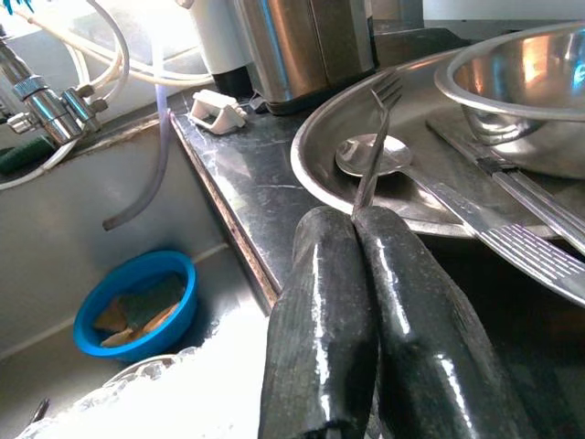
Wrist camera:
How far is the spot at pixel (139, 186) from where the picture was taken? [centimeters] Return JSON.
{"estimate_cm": 47.7}
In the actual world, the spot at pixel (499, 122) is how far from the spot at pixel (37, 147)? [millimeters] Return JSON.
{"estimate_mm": 463}
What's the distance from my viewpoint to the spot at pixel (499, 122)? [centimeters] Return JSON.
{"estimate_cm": 14.8}
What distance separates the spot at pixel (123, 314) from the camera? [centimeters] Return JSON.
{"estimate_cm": 46.9}
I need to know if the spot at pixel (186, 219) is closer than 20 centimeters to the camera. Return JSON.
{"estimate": false}
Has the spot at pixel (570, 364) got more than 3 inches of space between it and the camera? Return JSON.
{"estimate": true}
